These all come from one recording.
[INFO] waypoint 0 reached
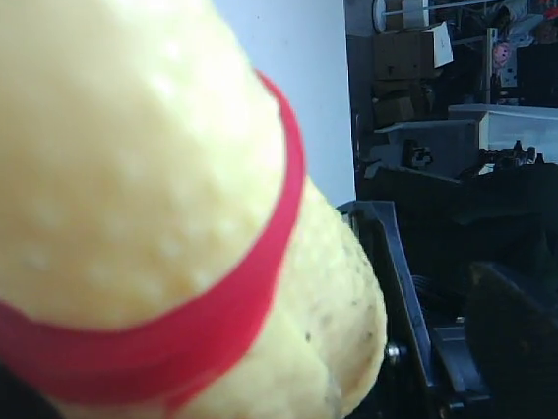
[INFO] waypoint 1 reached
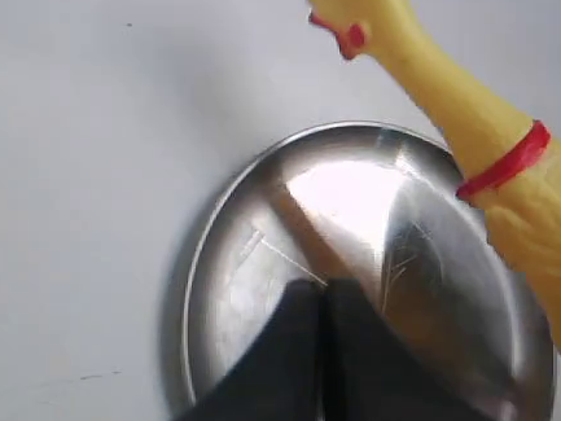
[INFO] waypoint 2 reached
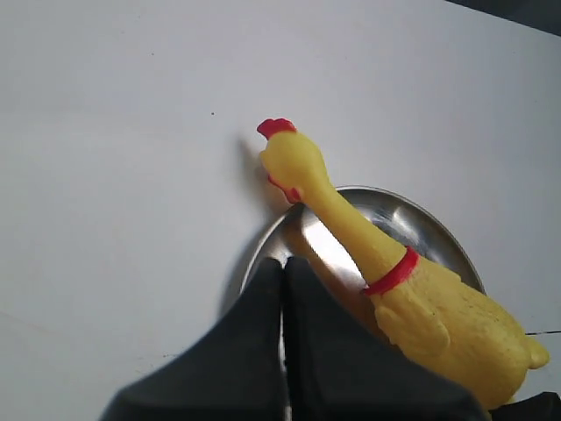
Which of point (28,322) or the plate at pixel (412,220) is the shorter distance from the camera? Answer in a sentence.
Between the plate at pixel (412,220) and point (28,322), the nearer to the camera turns out to be point (28,322).
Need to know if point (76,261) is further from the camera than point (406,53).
no
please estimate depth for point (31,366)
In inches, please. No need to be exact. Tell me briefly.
The camera sees point (31,366) at a depth of 11 inches.
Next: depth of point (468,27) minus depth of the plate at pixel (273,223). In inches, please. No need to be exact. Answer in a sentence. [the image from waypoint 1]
The depth of point (468,27) exceeds that of the plate at pixel (273,223) by 4 inches.
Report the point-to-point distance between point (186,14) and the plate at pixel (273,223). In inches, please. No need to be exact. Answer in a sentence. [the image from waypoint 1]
From point (186,14) to the plate at pixel (273,223) it is 6 inches.
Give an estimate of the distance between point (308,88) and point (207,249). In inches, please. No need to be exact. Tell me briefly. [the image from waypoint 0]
Between point (308,88) and point (207,249), the distance is 23 inches.
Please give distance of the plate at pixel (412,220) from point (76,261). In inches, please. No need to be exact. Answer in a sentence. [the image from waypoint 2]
The distance of the plate at pixel (412,220) from point (76,261) is about 11 inches.
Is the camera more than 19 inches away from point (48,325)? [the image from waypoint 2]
no
